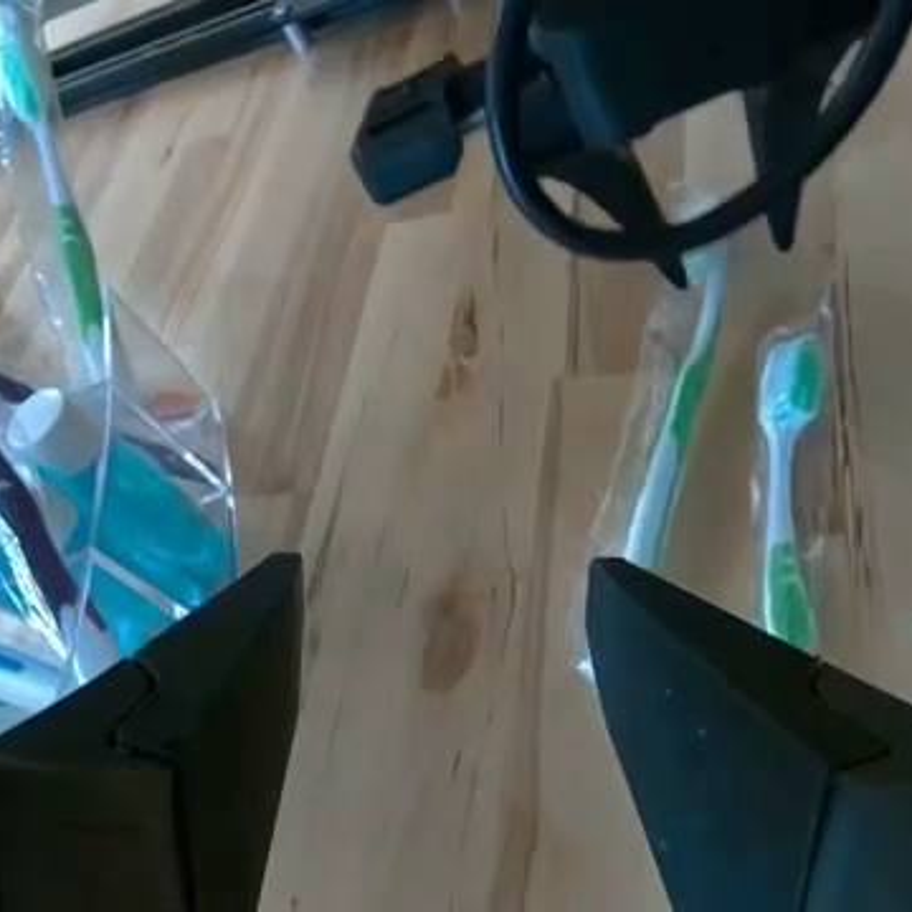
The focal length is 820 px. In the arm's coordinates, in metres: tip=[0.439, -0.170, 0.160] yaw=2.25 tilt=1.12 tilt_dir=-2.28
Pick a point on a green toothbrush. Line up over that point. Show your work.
Green toothbrush: pixel (16, 67)
Spot straight below the gripper: (595, 881)
Offset right in the image ≈ -0.104 m
Offset up in the image ≈ 0.177 m
Image right, in the arm's axes = (cos(yaw), sin(yaw)) = (cos(2.25), sin(2.25)) = (-0.628, 0.778)
Image up, in the arm's axes = (-sin(yaw), cos(yaw)) = (-0.778, -0.628)
Move = offset right × image right + offset up × image up = -0.104 × (-0.628, 0.778) + 0.177 × (-0.778, -0.628) = (-0.072, -0.192) m
Goal = tip + move = (0.439, -0.170) + (-0.072, -0.192) = (0.367, -0.362) m
Distance to move = √((-0.072)² + (-0.192)²) = 0.205 m
Lined up before moving (within 0.02 m)? 0.205 ≥ 0.02, so no
